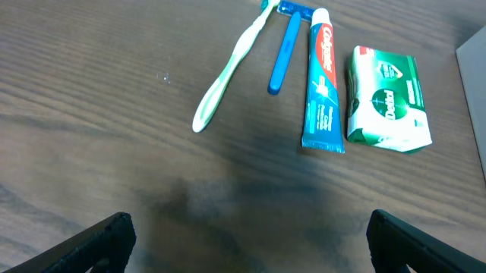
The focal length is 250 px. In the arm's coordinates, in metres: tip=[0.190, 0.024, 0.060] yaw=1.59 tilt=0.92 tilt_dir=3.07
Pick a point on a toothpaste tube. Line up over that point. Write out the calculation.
Toothpaste tube: pixel (321, 136)
Where the gripper would land: (230, 238)
Error right in the picture ≈ 0.066 m
Error up in the picture ≈ 0.073 m
Picture right, in the arm's axes = (cos(yaw), sin(yaw)) = (cos(1.59), sin(1.59)) = (-0.019, 1.000)
Picture up, in the arm's axes = (-sin(yaw), cos(yaw)) = (-1.000, -0.019)
Move = error right * picture right + error up * picture up = 0.066 * (-0.019, 1.000) + 0.073 * (-1.000, -0.019) = (-0.074, 0.065) m
Goal = tip + move = (0.190, 0.024) + (-0.074, 0.065) = (0.116, 0.089) m
Length of the move = sqrt((-0.074)^2 + 0.065^2) = 0.098 m
Already lined up (within 0.02 m)? 0.098 >= 0.02, so no
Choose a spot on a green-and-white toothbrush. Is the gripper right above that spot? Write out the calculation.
Green-and-white toothbrush: pixel (208, 105)
Where the gripper would land: (230, 238)
Error right in the picture ≈ -0.020 m
Error up in the picture ≈ 0.093 m
Picture right, in the arm's axes = (cos(yaw), sin(yaw)) = (cos(1.59), sin(1.59)) = (-0.019, 1.000)
Picture up, in the arm's axes = (-sin(yaw), cos(yaw)) = (-1.000, -0.019)
Move = error right * picture right + error up * picture up = -0.020 * (-0.019, 1.000) + 0.093 * (-1.000, -0.019) = (-0.093, -0.022) m
Goal = tip + move = (0.190, 0.024) + (-0.093, -0.022) = (0.097, 0.002) m
Length of the move = sqrt((-0.093)^2 + (-0.022)^2) = 0.096 m
Lined up (within 0.02 m)? 0.096 >= 0.02, so no
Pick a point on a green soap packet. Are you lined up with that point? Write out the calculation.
Green soap packet: pixel (387, 116)
Where the gripper would land: (230, 238)
Error right in the picture ≈ 0.113 m
Error up in the picture ≈ 0.084 m
Picture right, in the arm's axes = (cos(yaw), sin(yaw)) = (cos(1.59), sin(1.59)) = (-0.019, 1.000)
Picture up, in the arm's axes = (-sin(yaw), cos(yaw)) = (-1.000, -0.019)
Move = error right * picture right + error up * picture up = 0.113 * (-0.019, 1.000) + 0.084 * (-1.000, -0.019) = (-0.086, 0.111) m
Goal = tip + move = (0.190, 0.024) + (-0.086, 0.111) = (0.104, 0.135) m
Length of the move = sqrt((-0.086)^2 + 0.111^2) = 0.140 m
Lined up (within 0.02 m)? 0.140 >= 0.02, so no
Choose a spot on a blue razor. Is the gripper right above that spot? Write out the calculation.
Blue razor: pixel (301, 12)
Where the gripper would land: (230, 238)
Error right in the picture ≈ 0.064 m
Error up in the picture ≈ 0.213 m
Picture right, in the arm's axes = (cos(yaw), sin(yaw)) = (cos(1.59), sin(1.59)) = (-0.019, 1.000)
Picture up, in the arm's axes = (-sin(yaw), cos(yaw)) = (-1.000, -0.019)
Move = error right * picture right + error up * picture up = 0.064 * (-0.019, 1.000) + 0.213 * (-1.000, -0.019) = (-0.214, 0.060) m
Goal = tip + move = (0.190, 0.024) + (-0.214, 0.060) = (-0.024, 0.084) m
Length of the move = sqrt((-0.214)^2 + 0.060^2) = 0.222 m
Lined up (within 0.02 m)? 0.222 >= 0.02, so no
